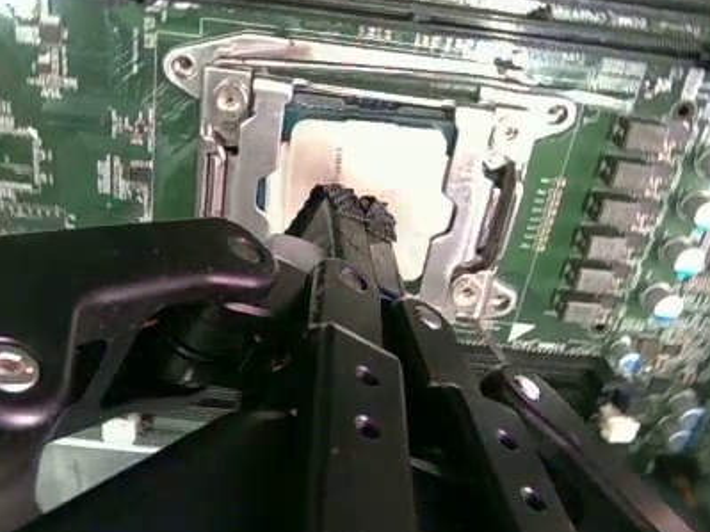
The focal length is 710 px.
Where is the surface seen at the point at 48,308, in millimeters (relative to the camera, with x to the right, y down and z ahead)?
(-34, 5, 76)

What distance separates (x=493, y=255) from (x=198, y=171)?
8.2 centimetres

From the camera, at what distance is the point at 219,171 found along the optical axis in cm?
17.8

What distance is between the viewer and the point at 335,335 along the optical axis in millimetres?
98

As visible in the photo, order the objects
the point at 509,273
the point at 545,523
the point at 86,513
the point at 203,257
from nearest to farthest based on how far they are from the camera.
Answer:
the point at 86,513 < the point at 545,523 < the point at 203,257 < the point at 509,273

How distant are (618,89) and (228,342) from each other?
4.89 inches

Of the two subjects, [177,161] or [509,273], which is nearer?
[177,161]

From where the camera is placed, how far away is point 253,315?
10.8 centimetres

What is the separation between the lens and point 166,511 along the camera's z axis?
0.217 feet

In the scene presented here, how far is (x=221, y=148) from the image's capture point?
0.576 ft

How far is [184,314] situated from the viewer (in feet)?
0.340

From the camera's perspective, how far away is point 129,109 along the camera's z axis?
17.5cm

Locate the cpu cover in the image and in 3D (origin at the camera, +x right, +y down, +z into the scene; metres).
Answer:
(233, 155), at (-0.031, -0.028, 0.177)

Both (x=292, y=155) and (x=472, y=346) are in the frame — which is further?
(x=472, y=346)

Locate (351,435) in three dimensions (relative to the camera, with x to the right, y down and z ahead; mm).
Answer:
(0, 19, 80)

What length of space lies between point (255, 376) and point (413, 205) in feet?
0.281

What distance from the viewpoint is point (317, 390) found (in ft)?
0.281
